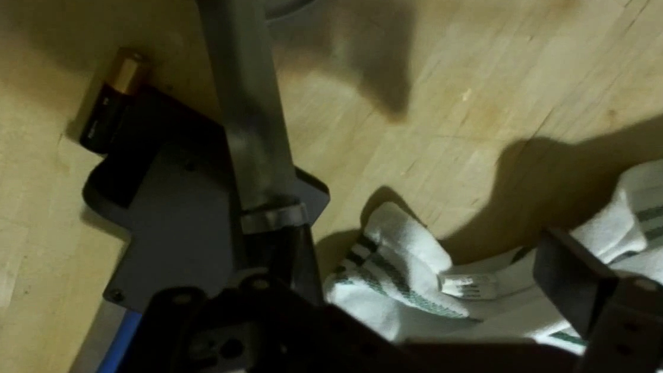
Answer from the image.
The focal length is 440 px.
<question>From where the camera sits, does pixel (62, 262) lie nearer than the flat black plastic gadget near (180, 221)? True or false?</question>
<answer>False</answer>
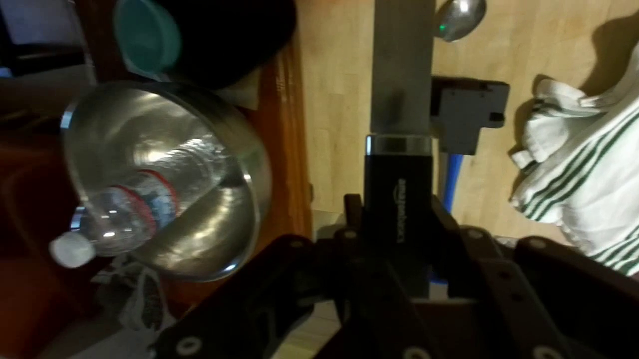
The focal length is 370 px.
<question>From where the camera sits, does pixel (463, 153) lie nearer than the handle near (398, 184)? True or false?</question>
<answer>False</answer>
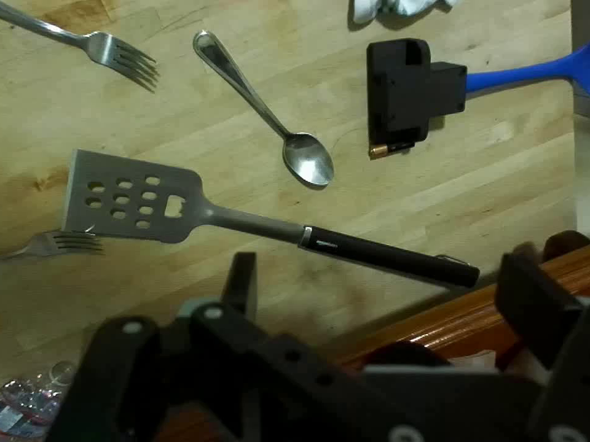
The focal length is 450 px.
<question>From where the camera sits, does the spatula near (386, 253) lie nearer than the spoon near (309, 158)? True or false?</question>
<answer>False</answer>
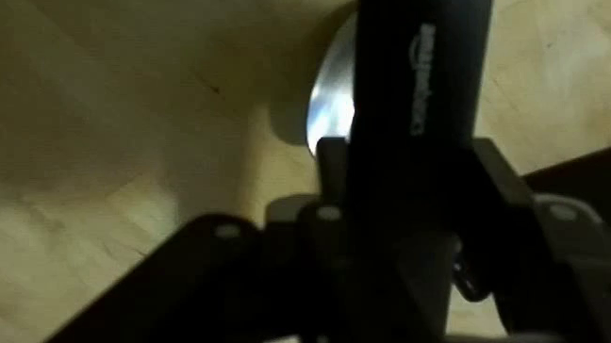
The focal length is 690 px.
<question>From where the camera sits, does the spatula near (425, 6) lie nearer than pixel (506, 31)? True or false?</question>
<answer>True</answer>
